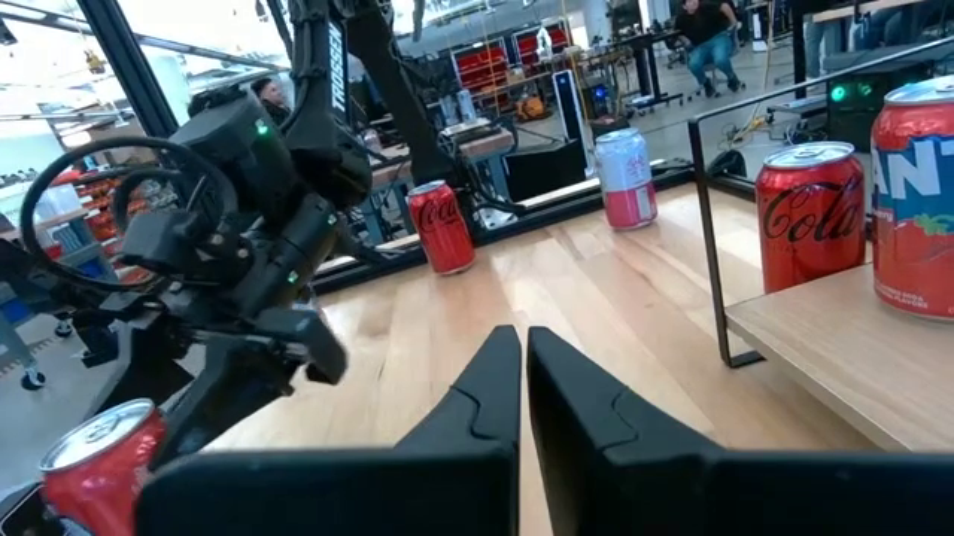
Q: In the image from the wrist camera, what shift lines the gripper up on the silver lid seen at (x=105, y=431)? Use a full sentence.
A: Centering the claw on the silver lid seen at (x=105, y=431) means moving it 21.1 cm to the left and 11.7 cm down.
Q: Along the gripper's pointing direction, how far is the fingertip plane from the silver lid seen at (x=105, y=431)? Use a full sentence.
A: Only counting the approach direction, the silver lid seen at (x=105, y=431) is forward of the fingertip plane by 11.2 cm.
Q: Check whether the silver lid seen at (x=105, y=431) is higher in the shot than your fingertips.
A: No.
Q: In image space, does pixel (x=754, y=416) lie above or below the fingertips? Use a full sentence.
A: Pixel (x=754, y=416) appears below the fingertips in the shot.
